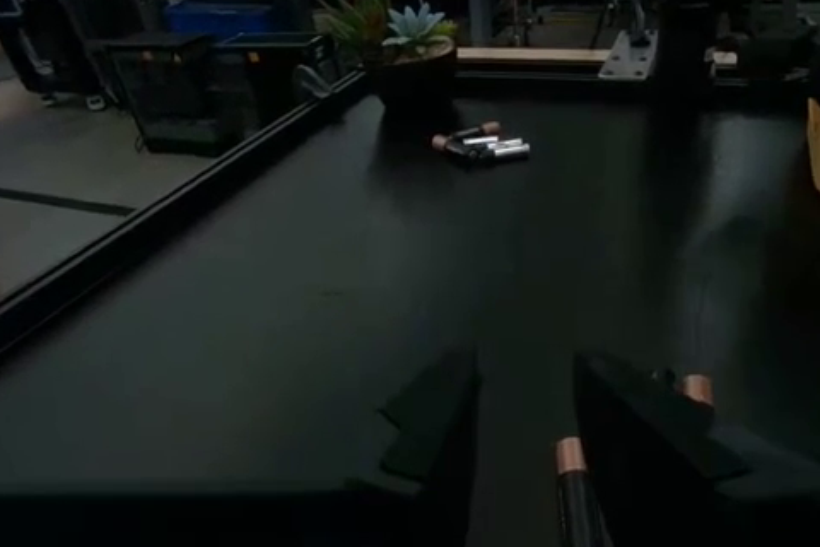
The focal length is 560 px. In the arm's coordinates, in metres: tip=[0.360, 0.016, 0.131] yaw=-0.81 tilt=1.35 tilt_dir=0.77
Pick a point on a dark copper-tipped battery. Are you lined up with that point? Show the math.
Dark copper-tipped battery: at (579, 515)
Spot straight below the gripper: below the image
Gap right in the image ≈ 0.026 m
Gap up in the image ≈ 0.047 m
Image right, in the arm's axes = (cos(yaw), sin(yaw)) = (cos(-0.81), sin(-0.81)) = (0.689, -0.724)
Image up, in the arm's axes = (-sin(yaw), cos(yaw)) = (0.724, 0.689)
Move = gap right × image right + gap up × image up = 0.026 × (0.689, -0.724) + 0.047 × (0.724, 0.689) = (0.052, 0.014) m
New position = tip + move = (0.360, 0.016) + (0.052, 0.014) = (0.412, 0.030) m
Distance to move = √(0.052² + 0.014²) = 0.054 m
Lined up (within 0.02 m)? 0.054 ≥ 0.02, so no
